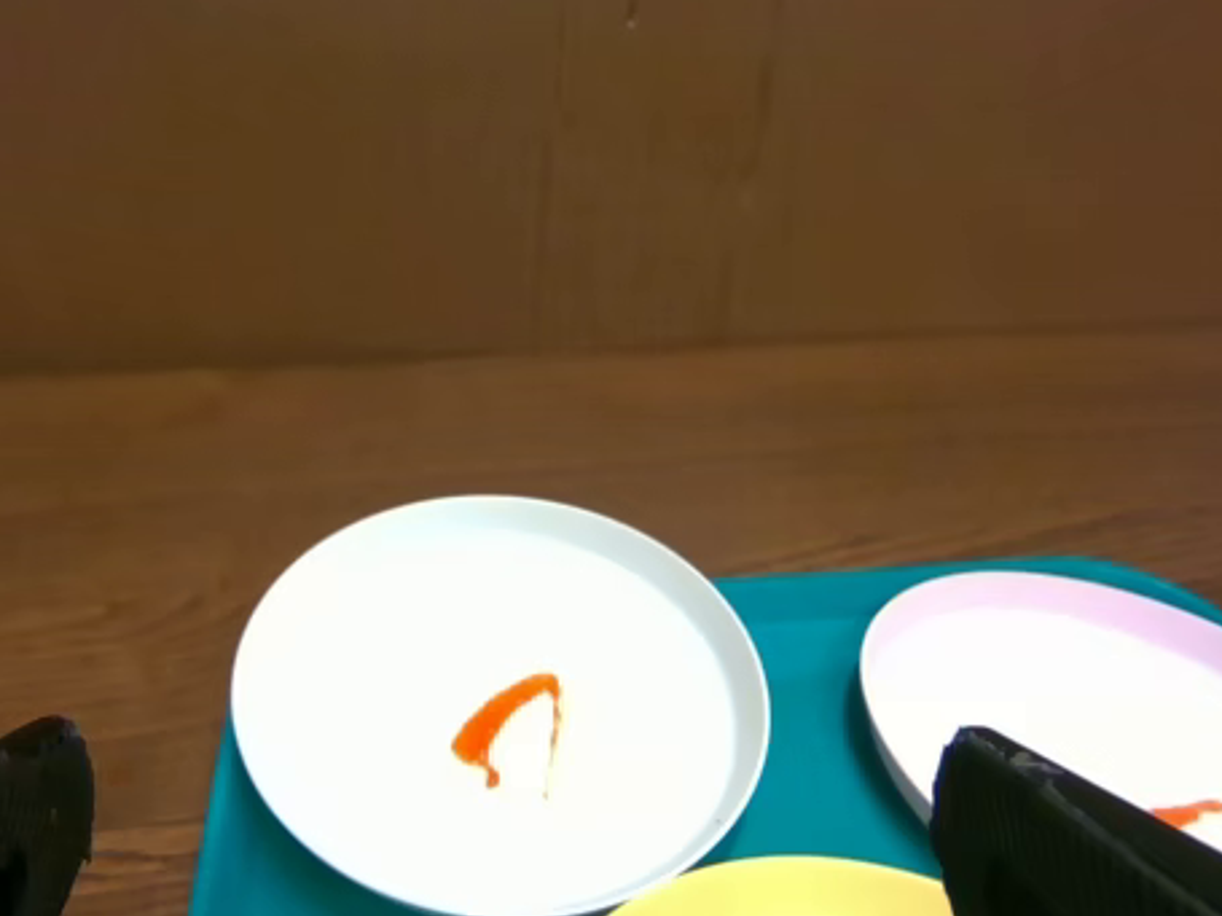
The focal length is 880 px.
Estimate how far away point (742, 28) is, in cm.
55.2
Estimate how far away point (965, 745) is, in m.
0.09
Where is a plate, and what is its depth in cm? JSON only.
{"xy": [476, 605], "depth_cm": 35.7}
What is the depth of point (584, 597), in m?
0.36
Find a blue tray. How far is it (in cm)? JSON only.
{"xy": [828, 807], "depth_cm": 29.4}
